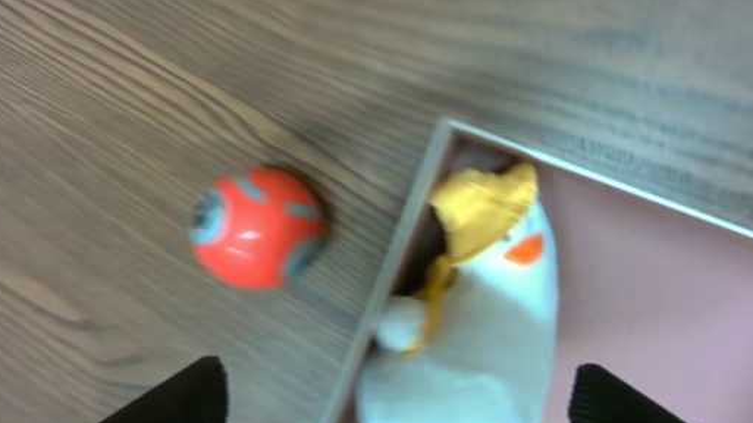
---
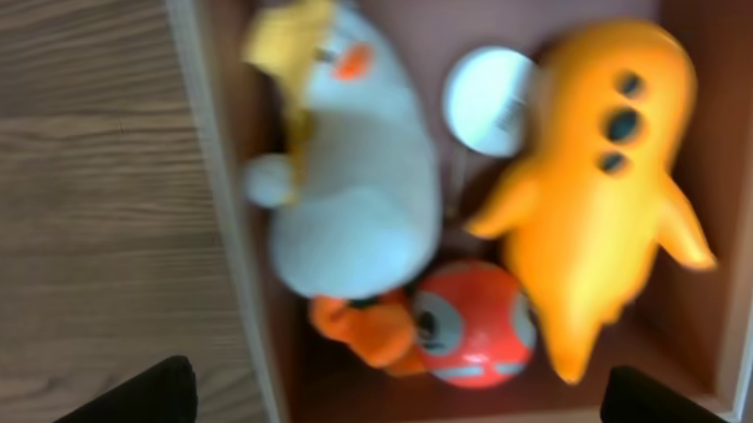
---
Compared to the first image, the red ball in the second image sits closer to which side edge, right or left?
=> Right.
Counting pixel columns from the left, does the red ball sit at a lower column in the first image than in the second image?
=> Yes.
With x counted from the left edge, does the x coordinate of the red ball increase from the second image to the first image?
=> No.
